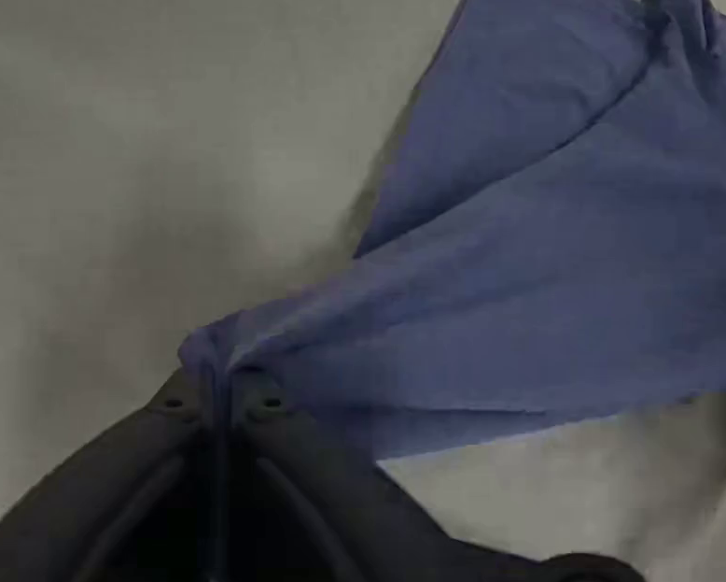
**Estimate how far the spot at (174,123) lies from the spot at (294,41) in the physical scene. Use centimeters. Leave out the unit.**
7.8

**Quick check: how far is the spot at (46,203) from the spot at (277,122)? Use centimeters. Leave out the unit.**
10.0

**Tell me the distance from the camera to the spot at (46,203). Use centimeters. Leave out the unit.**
16.8

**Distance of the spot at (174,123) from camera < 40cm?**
yes

